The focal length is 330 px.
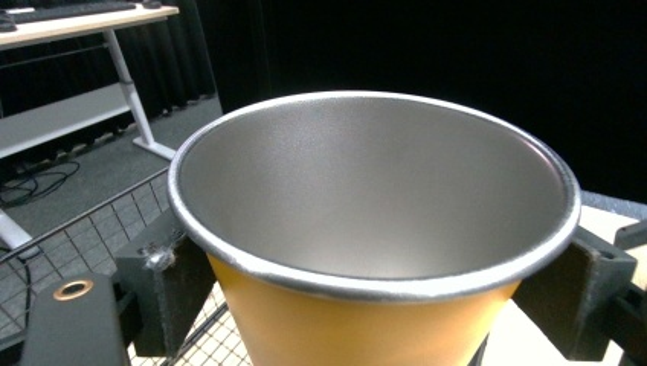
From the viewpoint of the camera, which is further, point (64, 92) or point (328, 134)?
point (64, 92)

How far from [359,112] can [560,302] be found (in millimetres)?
65

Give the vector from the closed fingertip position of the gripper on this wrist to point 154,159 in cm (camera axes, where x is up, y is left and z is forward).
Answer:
(14.2, 96.3, 175.1)

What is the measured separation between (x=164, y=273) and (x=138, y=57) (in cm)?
242.3

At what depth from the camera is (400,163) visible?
0.10 meters

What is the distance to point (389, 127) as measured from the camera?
3.64 inches

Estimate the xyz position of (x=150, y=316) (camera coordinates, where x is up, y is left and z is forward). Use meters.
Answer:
(-0.027, 0.035, 0.067)

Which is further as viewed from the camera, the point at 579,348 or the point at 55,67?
the point at 55,67

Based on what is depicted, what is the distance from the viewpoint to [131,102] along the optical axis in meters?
1.75

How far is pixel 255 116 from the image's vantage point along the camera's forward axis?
8.3cm

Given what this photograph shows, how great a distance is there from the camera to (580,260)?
0.213ft

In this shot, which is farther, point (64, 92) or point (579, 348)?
point (64, 92)

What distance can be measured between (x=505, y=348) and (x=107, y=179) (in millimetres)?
1940

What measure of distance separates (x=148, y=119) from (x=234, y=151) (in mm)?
2517

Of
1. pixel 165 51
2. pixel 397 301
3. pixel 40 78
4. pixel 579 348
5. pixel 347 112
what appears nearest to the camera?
pixel 397 301

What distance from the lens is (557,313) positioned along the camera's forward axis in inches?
2.80

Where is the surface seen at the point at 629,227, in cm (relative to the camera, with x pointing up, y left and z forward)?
(-3.8, -26.0, 28.0)

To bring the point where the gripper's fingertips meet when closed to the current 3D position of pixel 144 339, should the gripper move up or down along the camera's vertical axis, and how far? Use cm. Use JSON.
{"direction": "down", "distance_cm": 2.5}

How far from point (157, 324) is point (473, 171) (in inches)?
3.12

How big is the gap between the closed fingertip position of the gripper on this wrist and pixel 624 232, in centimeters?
29.9

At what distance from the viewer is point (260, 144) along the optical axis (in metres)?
0.09

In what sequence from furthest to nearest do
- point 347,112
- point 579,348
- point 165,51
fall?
1. point 165,51
2. point 347,112
3. point 579,348

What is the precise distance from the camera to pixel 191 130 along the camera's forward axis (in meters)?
2.15

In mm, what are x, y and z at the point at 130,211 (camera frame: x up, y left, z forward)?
(-128, 883, 1505)

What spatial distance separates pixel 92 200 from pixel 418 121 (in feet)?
6.14

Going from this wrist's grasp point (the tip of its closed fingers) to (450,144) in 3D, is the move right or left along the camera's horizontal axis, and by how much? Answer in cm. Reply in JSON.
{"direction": "right", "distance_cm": 2.3}

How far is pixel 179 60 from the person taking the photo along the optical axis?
2.33 meters
